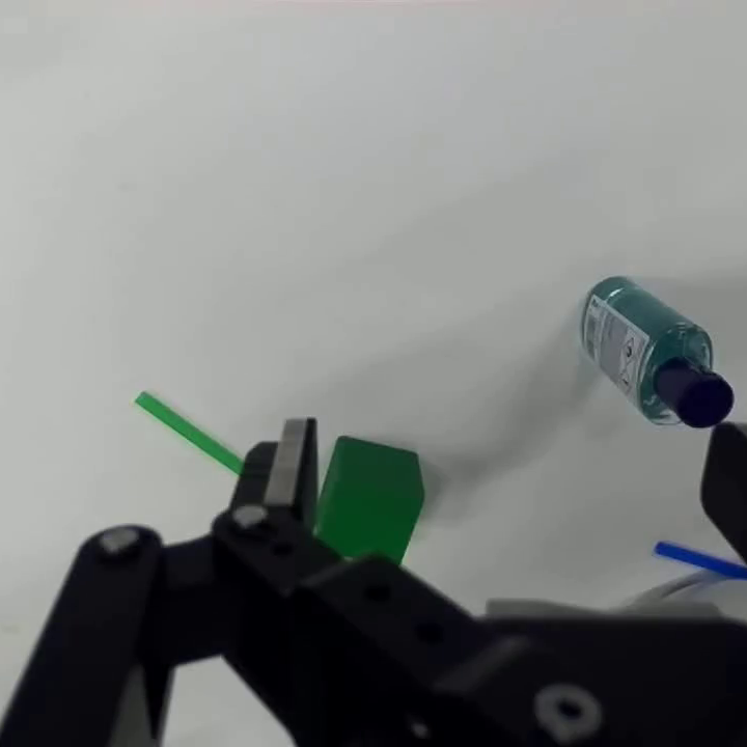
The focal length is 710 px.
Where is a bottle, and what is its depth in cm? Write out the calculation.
Pixel: (647, 346)
Edges: (620, 390), (691, 321)
Size in the image = sqrt((691 - 620)^2 + (390 - 321)^2) = 99 px
Real size ≈ 4.6 cm
Depth = focal length * real size / size in the image = 710 * 4.6 / 99 = 33.0 cm
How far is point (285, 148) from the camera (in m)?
0.358
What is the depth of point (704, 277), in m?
0.390
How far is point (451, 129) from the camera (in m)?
0.356
